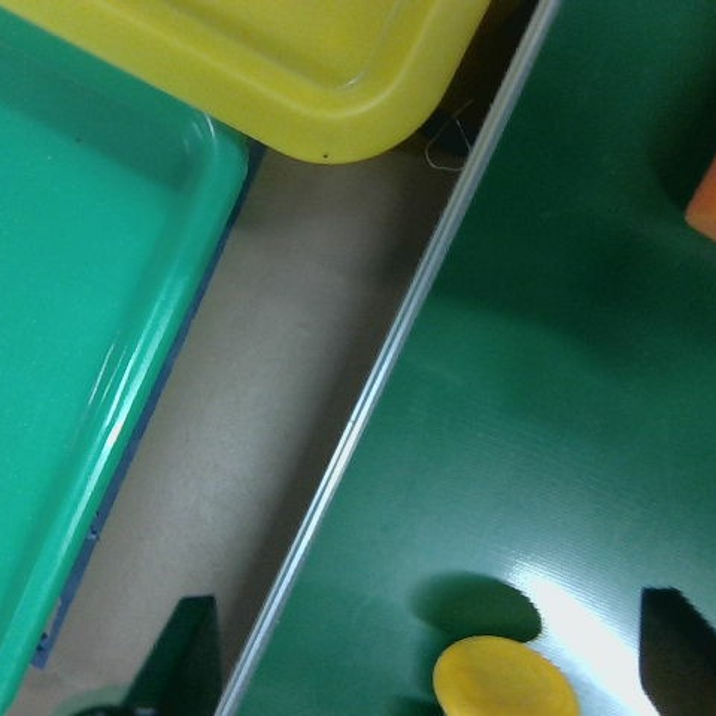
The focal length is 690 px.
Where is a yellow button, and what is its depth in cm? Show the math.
Location: (487, 674)
Edge pixels: (434, 675), (563, 675)
Apparent size = 563 - 434 = 129 px
Real size: about 3.7 cm
Depth = focal length * real size / apparent size = 690 * 3.7 / 129 = 19.8 cm
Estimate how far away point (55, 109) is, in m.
0.224
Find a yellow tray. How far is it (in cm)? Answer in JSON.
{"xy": [328, 81], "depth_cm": 22.0}
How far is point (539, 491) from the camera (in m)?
0.188
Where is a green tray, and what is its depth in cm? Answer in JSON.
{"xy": [63, 194], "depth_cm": 23.0}
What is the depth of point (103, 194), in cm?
23.1
